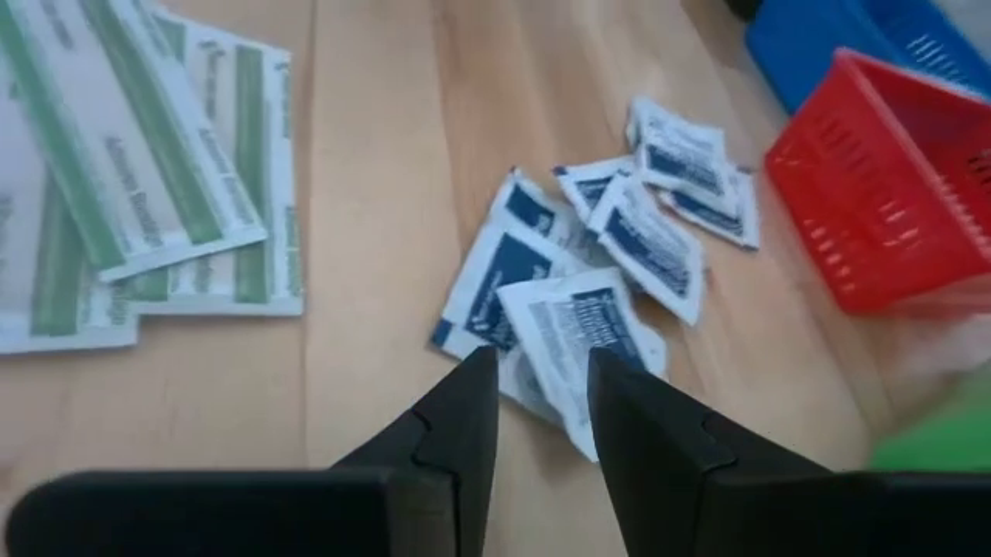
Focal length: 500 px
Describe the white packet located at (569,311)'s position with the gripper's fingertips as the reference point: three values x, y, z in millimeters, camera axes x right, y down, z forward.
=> (11, -9, 42)
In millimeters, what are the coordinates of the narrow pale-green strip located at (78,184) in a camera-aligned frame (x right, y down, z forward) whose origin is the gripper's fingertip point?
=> (-105, -40, 3)
